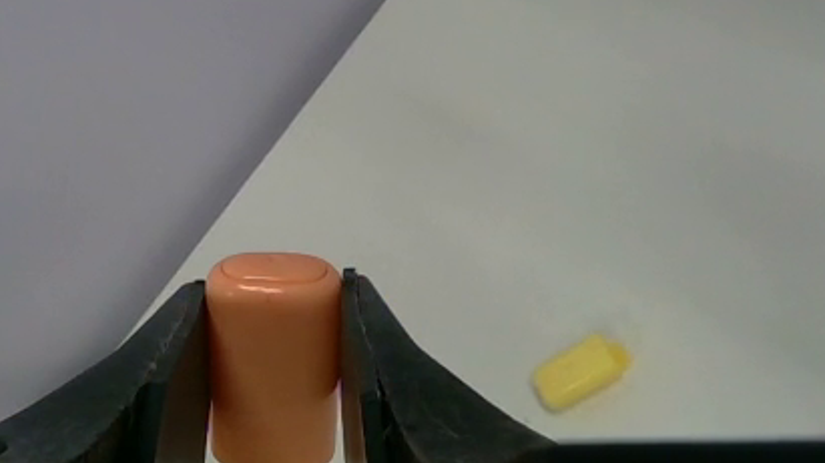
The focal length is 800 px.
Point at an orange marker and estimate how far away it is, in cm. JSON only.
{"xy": [271, 301], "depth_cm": 13.1}
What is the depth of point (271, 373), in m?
0.137
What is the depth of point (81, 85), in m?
0.569
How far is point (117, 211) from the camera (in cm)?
62.3
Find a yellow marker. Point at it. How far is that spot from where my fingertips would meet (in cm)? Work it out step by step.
Where the fingertips would meet: at (277, 299), depth ~ 14.9 cm
Yellow marker: at (579, 371), depth ~ 37.7 cm
Forward = object depth - fingertip depth = 37.7 - 14.9 = 22.8 cm
Right of the fingertips ~ 13.6 cm
Down from the fingertips ~ 6.5 cm
Distance = sqrt(forward**2 + right**2 + down**2) = sqrt(22.8**2 + 13.6**2 + 6.5**2) = 27.3 cm
